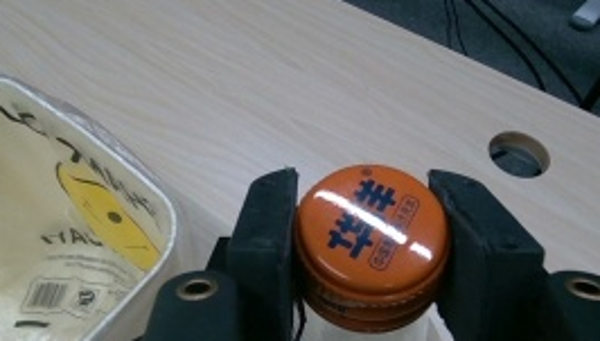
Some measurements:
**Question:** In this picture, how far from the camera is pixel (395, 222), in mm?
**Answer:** 86

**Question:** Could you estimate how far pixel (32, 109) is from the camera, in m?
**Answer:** 0.244

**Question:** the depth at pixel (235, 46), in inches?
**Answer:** 19.1

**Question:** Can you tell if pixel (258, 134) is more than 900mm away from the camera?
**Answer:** No.

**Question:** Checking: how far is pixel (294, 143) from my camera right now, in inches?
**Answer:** 16.0

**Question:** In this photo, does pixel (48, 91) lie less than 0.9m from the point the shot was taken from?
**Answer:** Yes.

